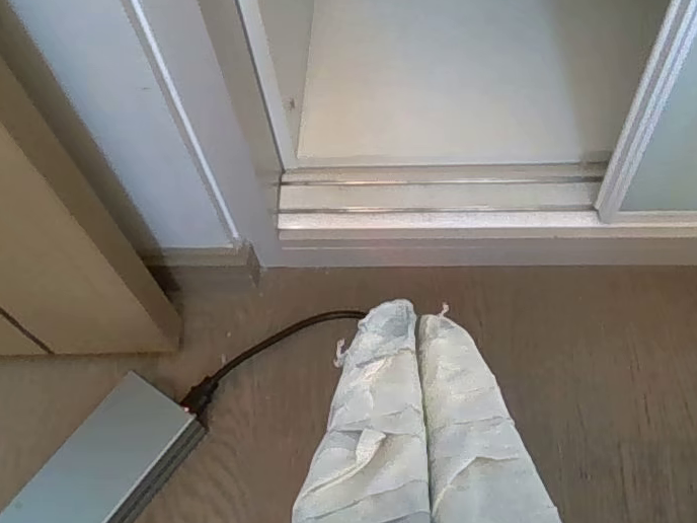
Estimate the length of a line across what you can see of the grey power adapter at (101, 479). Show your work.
True size: about 10.7 cm
Opposite edges: (63, 445), (139, 512)
Size in pixels = sqrt((139 - 63)^2 + (512 - 445)^2) = 101 px
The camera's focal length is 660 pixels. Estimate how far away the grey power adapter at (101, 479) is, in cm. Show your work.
Depth = focal length * true size / size in pixels = 660 * 10.7 / 101 = 69.9 cm
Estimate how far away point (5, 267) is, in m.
0.60
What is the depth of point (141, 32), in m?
0.51
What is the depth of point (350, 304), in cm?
80.3
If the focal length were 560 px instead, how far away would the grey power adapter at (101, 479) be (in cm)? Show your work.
Depth = focal length * true size / size in pixels = 560 * 10.7 / 101 = 59.3 cm
